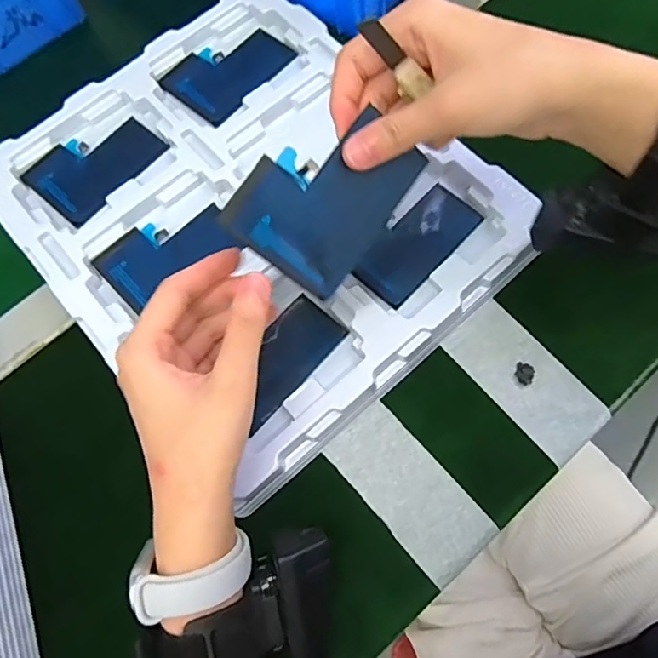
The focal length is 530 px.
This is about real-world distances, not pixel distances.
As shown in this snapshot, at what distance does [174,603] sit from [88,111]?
360 millimetres

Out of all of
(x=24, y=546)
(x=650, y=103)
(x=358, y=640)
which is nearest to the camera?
(x=650, y=103)

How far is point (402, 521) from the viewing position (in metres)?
0.33

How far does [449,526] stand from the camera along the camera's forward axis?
1.064 ft

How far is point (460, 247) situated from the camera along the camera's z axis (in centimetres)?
35.4

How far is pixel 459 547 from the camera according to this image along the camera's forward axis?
0.32m

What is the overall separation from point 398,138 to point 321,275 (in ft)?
0.24

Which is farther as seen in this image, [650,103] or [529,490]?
[529,490]

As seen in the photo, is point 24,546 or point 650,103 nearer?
point 650,103

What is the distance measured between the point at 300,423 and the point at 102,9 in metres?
0.56

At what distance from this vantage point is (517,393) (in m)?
0.35

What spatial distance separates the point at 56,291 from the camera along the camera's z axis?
0.36 meters

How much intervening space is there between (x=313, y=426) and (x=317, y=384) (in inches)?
1.08

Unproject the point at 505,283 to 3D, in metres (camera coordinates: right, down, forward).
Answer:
(0.116, -0.030, 0.347)

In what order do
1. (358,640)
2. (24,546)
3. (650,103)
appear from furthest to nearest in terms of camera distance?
(24,546) > (358,640) > (650,103)

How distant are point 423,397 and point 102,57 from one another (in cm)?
48.2

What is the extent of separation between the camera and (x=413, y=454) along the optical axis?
343 mm

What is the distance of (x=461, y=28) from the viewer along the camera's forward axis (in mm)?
237

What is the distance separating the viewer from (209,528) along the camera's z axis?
0.804 ft

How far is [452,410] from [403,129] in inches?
7.38

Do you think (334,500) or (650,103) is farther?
(334,500)

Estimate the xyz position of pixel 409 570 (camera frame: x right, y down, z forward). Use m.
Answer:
(0.049, 0.147, 0.319)

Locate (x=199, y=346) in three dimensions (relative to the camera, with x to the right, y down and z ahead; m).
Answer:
(-0.071, 0.010, 0.297)
